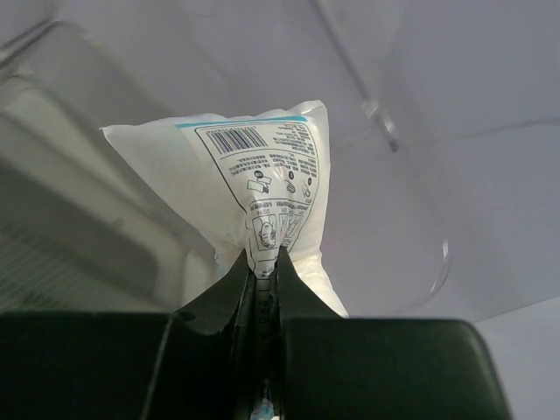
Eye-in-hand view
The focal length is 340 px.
What's the depth of the packet at (263, 174) in this frame? Report lengths in millimetres. Answer in JSON.
Answer:
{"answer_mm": 129}
Of the two, the spot at pixel (252, 167) and the spot at pixel (338, 277), which one is farther back? Answer in JSON.
Answer:
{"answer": "spot at pixel (338, 277)"}
If I'm looking through this camera, how far away is the spot at pixel (242, 143)? Report lengths in millimetres. Answer in JSON.
Answer:
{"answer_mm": 134}
Of the spot at pixel (354, 283) and the spot at pixel (429, 56), which lies nearer to the camera? Answer in JSON.
Answer:
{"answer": "spot at pixel (429, 56)"}
Give the depth of the spot at pixel (486, 276) relative to the camera. Report lengths in millimetres. Answer in JSON.
Answer:
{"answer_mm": 485}
Estimate, in the real 3D scene, the distance from the spot at pixel (242, 143) to the packet at (263, 174). Report lengths in millimetres. Answer in JSON.
Answer:
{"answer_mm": 16}
